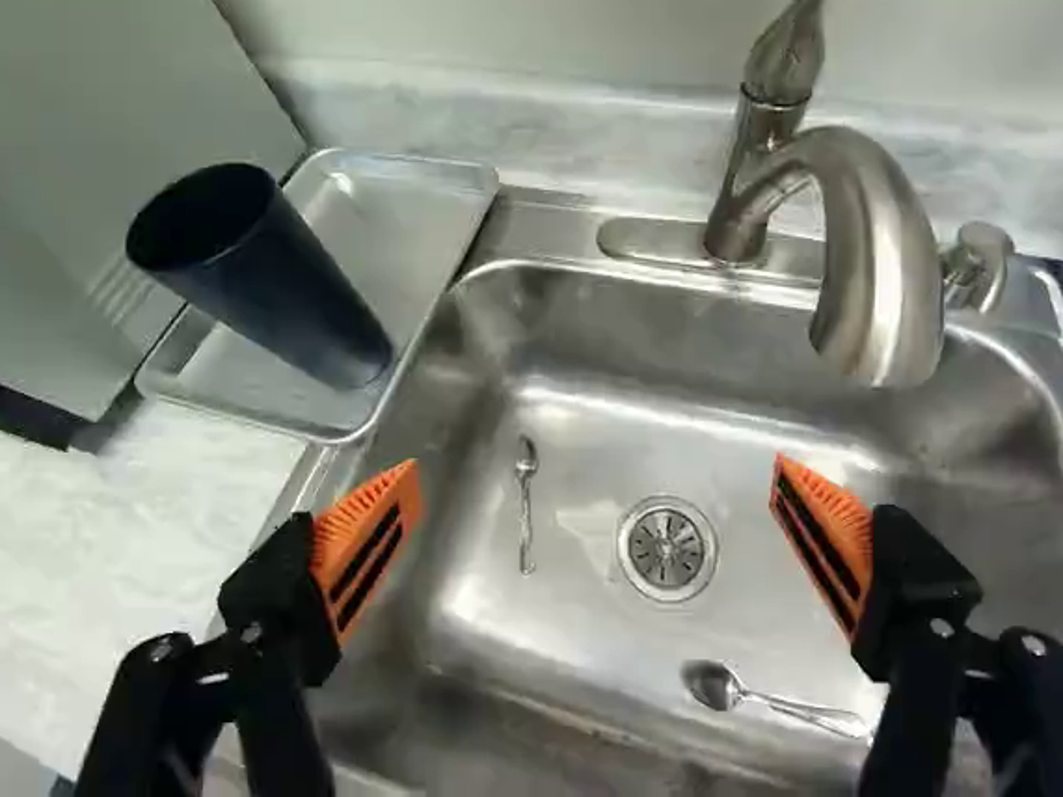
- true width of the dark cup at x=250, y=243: 8 centimetres
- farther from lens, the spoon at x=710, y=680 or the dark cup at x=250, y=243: The spoon
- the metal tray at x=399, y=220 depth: 48 centimetres
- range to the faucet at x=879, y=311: 18 centimetres
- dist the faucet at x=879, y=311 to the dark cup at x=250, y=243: 31 centimetres
